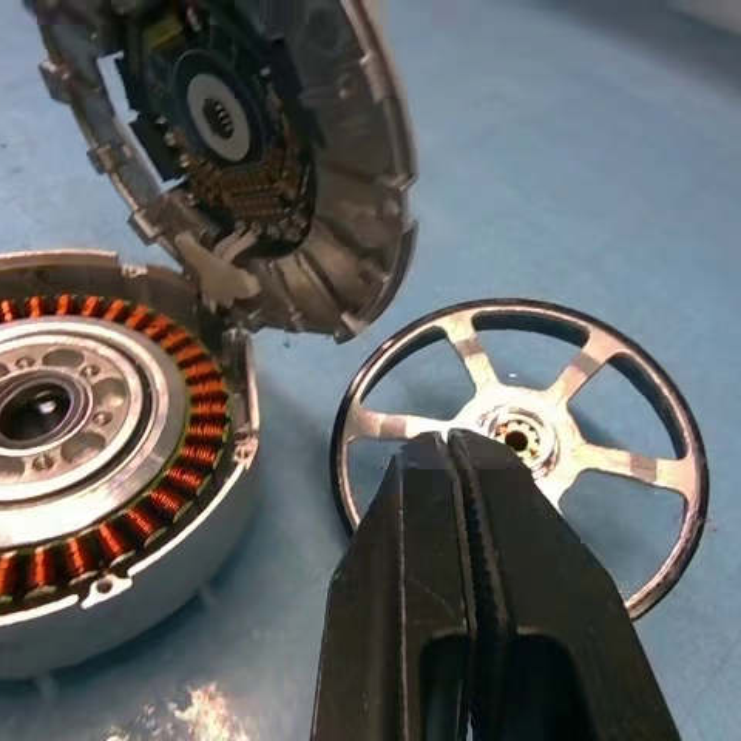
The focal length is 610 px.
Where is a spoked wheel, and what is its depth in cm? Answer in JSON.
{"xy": [531, 420], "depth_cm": 14.0}
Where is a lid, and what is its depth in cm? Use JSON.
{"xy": [257, 153], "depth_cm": 11.4}
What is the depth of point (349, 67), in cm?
8.3
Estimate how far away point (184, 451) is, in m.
0.13
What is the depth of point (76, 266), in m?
0.16
